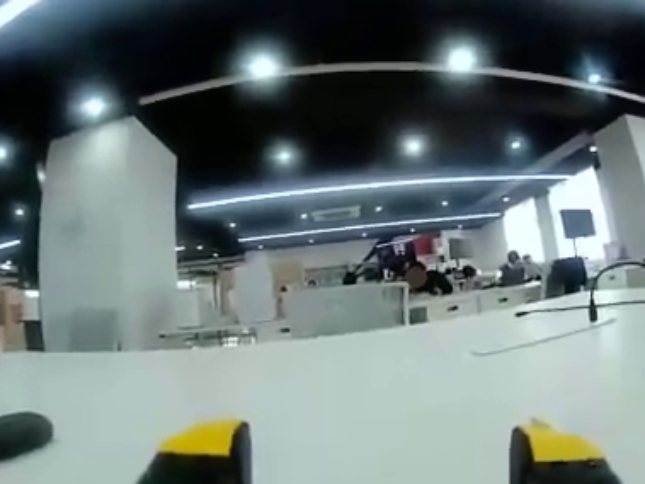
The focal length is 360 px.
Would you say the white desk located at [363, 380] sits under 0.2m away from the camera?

nope

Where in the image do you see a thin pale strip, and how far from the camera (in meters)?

[540, 341], 0.48m

